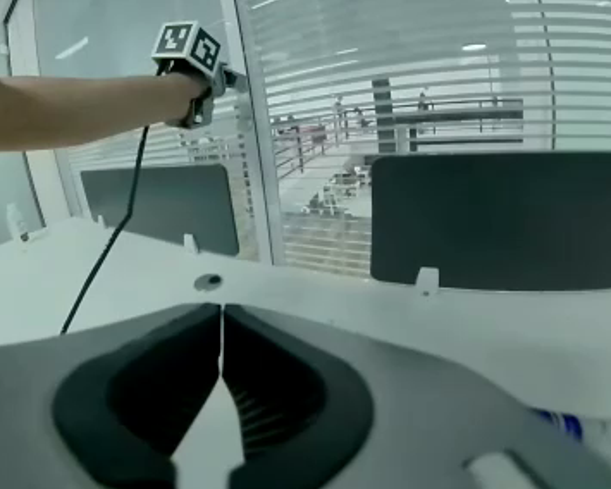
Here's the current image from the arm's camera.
Operator: what is distance of point (x=50, y=324) to the camera
[A] 19 cm [B] 41 cm
Robot: B
Operator: Work out how far point (x=439, y=18) is from the camera's viewpoint.
[A] 118 cm [B] 62 cm [C] 224 cm [D] 33 cm
Robot: D
Operator: Say whether point (x=37, y=197) sits closer to the lens than point (x=222, y=405) does.
[A] Yes [B] No
Robot: B
